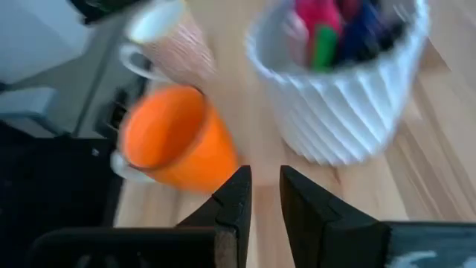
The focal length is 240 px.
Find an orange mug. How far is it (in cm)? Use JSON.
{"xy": [175, 138], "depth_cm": 26.7}
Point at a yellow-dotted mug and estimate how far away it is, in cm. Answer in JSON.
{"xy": [164, 33], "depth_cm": 28.6}
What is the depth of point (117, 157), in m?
0.229
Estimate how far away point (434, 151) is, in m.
0.216
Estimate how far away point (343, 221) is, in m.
0.061
